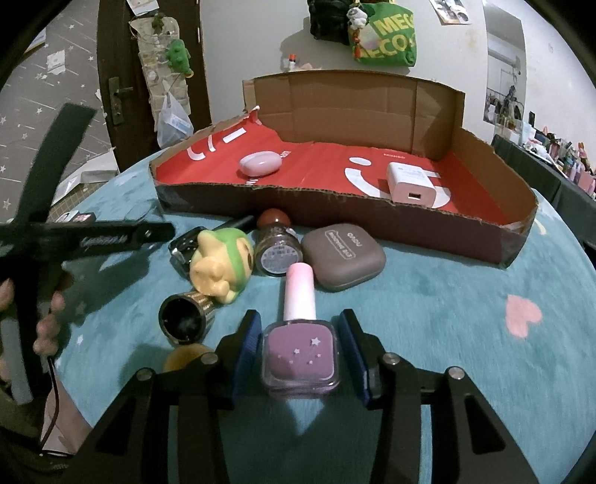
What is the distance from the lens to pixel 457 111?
0.239 meters

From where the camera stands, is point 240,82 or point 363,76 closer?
point 363,76

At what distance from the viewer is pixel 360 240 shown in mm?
149

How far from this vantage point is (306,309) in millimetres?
115

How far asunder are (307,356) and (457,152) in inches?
14.08

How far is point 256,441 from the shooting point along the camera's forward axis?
7.8cm

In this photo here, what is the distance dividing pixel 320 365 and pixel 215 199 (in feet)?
0.543

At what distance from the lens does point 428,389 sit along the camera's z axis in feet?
0.204

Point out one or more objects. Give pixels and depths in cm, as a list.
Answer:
- white charger [410,179]: 19.8 cm
- black-and-gold tube [184,320]: 10.4 cm
- pink egg-shaped case [260,165]: 25.6 cm
- brown case [343,255]: 13.9 cm
- purple nail polish bottle [300,357]: 9.2 cm
- glitter bottle [278,248]: 14.1 cm

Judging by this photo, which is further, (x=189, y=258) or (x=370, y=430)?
(x=189, y=258)

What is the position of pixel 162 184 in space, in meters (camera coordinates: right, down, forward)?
(-0.138, -0.076, 0.194)

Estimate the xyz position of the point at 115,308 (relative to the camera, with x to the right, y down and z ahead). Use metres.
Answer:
(-0.143, 0.039, 0.133)

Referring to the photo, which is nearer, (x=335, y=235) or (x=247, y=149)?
(x=335, y=235)

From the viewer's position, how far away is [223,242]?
0.409 feet

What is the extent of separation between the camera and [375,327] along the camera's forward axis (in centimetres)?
12.0

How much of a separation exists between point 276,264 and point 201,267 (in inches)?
1.94

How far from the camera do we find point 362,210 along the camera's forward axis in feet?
0.496

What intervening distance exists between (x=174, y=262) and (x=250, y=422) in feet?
0.449
